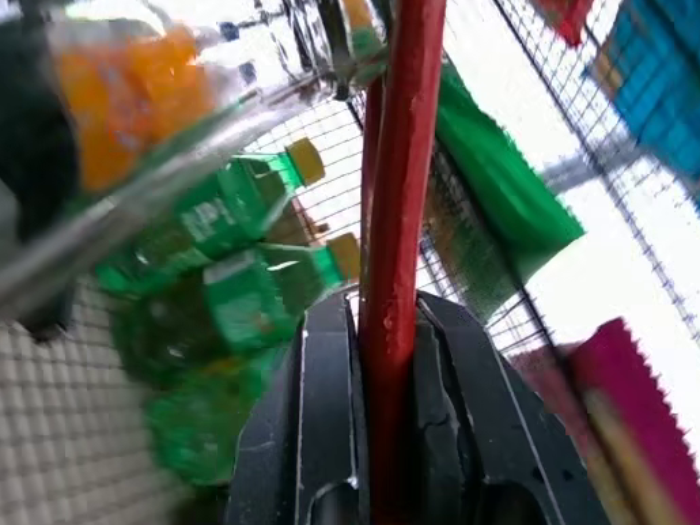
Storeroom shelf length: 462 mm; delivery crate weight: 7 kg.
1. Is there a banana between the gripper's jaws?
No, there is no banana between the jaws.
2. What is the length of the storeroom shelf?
462 mm
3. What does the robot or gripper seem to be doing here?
Gripping a red rod
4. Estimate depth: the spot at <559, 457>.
0.063 metres
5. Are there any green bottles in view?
Yes, green bottles can be seen.
